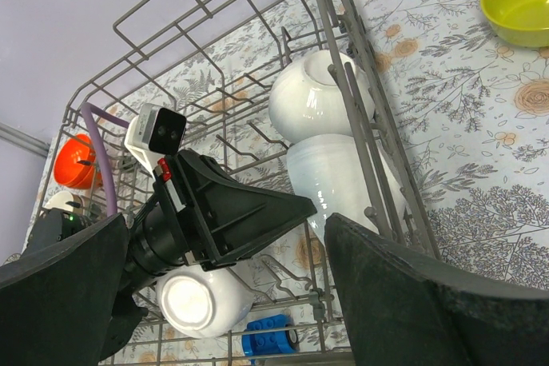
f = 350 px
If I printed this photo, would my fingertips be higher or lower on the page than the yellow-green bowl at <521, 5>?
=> lower
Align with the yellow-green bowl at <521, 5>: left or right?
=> right
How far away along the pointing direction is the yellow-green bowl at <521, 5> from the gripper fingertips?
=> 30.4 cm
